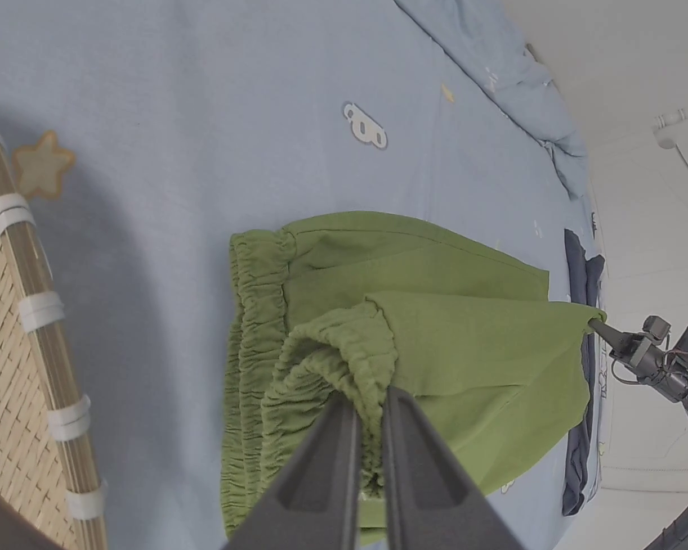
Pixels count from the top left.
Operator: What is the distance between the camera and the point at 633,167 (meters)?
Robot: ~0.793 m
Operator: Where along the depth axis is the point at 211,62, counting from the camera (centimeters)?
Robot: ~15.5 cm
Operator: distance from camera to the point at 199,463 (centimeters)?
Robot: ~13.1 cm
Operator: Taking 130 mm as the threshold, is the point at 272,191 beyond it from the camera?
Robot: yes
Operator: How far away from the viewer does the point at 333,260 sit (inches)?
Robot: ~7.2 in
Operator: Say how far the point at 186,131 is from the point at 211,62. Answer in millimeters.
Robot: ~59 mm
